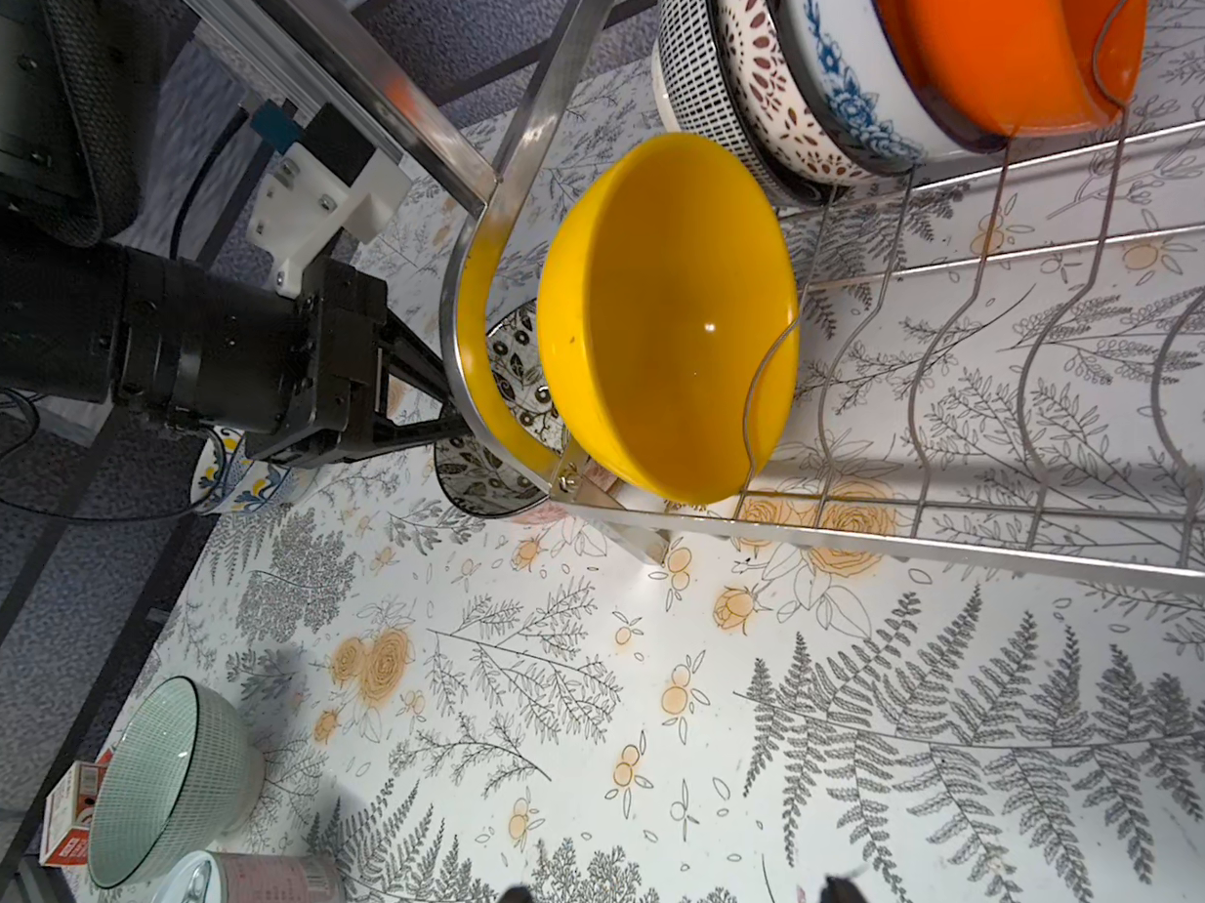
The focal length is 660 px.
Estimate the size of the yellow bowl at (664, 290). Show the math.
Physical size ≈ 10.4 cm
Edges: (615, 473), (714, 143)
Apparent size = sqrt((714 - 615)^2 + (473 - 143)^2) = 345 px
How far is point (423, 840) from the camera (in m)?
0.33
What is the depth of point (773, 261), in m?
0.24
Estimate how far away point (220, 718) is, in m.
0.40
